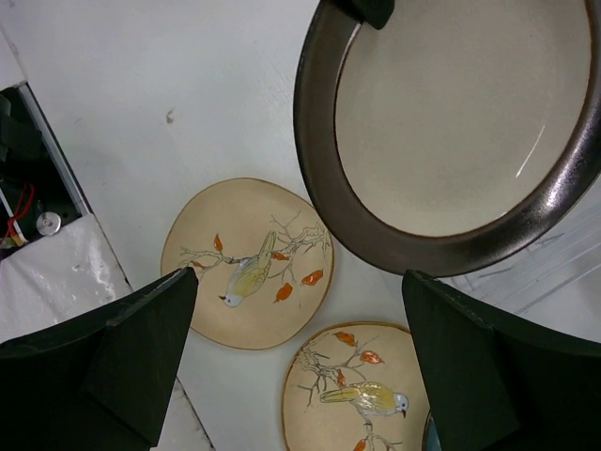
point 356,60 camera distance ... 20.0 centimeters
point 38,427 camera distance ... 6.4 centimeters
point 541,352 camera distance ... 6.3 centimeters
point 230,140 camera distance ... 48.6 centimeters
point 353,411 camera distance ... 43.1 centimeters
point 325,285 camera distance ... 43.8 centimeters
